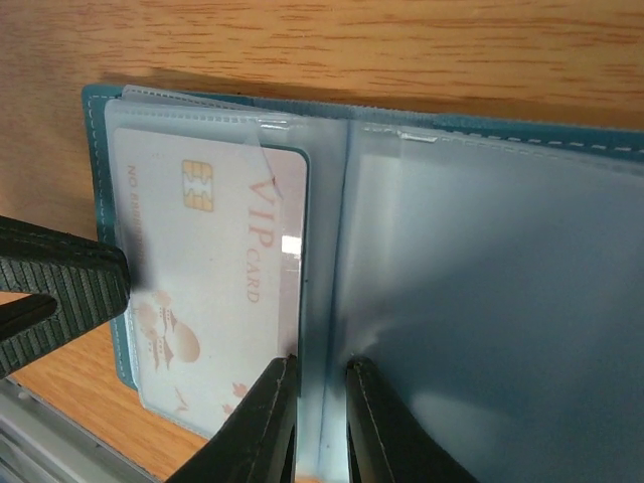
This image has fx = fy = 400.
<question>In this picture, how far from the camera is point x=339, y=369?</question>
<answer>92 millimeters.</answer>
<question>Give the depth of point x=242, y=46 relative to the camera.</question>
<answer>90 millimeters.</answer>
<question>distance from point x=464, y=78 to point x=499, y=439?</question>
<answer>72 millimeters.</answer>
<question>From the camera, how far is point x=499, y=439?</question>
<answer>81 millimeters.</answer>
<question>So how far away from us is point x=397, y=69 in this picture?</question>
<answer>75 millimeters.</answer>
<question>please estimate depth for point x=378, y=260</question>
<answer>81 millimeters.</answer>
